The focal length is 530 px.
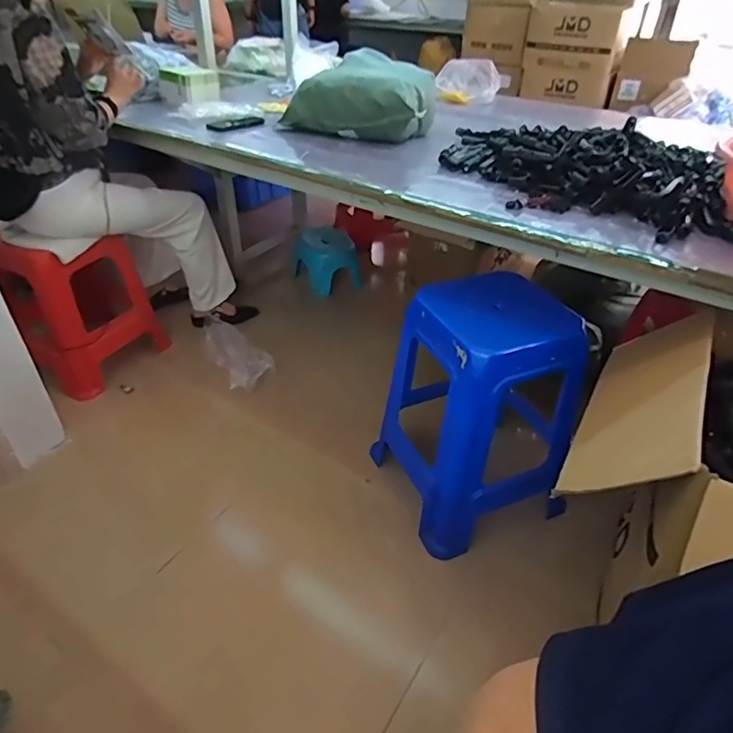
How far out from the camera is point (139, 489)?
1.683 metres

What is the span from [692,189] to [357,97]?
778mm

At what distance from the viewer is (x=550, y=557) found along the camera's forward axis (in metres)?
1.292

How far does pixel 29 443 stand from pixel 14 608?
442mm

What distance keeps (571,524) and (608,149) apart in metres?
0.885

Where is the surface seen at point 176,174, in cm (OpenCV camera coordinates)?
(-66.5, -67.0, 184.4)

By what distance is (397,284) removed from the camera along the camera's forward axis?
2.552 meters

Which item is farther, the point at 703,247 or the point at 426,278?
the point at 426,278

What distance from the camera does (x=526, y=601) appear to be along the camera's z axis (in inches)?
51.19

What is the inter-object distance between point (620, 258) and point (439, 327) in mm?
355

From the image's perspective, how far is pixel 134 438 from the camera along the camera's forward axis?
5.526 ft

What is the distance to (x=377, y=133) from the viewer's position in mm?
1339

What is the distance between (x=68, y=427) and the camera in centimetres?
157.2

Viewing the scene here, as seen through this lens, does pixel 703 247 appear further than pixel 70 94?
No

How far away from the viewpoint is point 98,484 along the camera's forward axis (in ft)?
5.191

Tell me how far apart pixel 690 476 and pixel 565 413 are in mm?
497

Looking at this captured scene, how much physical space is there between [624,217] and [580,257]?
163 millimetres

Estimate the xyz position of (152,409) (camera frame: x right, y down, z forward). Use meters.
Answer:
(-0.691, 0.139, 1.705)

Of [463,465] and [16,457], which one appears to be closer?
[463,465]

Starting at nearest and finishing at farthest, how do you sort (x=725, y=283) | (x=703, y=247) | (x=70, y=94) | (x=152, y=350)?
(x=725, y=283), (x=703, y=247), (x=70, y=94), (x=152, y=350)

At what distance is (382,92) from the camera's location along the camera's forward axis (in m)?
1.279

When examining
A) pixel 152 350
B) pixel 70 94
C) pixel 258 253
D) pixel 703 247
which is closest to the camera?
pixel 703 247

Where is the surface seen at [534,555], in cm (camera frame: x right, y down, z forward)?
(41.7, 46.8, 130.7)
